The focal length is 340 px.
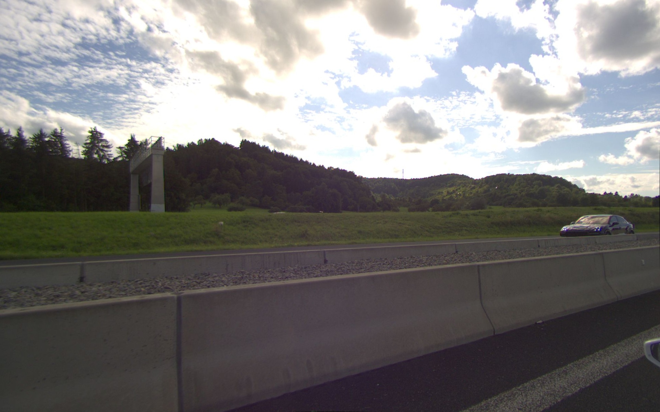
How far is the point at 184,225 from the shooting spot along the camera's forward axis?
2223cm

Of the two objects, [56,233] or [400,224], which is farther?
[400,224]

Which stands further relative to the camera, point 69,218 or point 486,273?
point 69,218

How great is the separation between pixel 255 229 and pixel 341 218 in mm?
10110

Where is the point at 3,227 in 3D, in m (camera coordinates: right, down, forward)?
(-17.07, 0.93, 17.57)

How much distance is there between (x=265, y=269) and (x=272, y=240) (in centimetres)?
1704

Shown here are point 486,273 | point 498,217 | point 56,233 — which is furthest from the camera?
point 498,217

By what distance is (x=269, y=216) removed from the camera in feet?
91.6

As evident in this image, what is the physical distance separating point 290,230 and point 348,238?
4515 millimetres

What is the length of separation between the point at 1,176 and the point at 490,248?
7749cm

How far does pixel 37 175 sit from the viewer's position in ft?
208

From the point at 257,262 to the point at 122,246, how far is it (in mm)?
15525

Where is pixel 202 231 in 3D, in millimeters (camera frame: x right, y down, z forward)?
(-8186, 1371, 21362)

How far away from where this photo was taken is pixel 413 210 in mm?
42579

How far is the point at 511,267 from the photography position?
4.68 metres

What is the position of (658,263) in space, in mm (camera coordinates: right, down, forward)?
(7317, 1185, 7591)

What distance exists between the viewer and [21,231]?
1746 cm

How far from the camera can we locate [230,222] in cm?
2472

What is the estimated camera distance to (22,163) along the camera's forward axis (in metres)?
61.5

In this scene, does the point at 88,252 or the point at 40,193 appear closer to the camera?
the point at 88,252

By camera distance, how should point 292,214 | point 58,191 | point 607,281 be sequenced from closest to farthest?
point 607,281 < point 292,214 < point 58,191

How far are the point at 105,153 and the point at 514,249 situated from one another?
88.4 m

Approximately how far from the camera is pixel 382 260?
19.4 ft
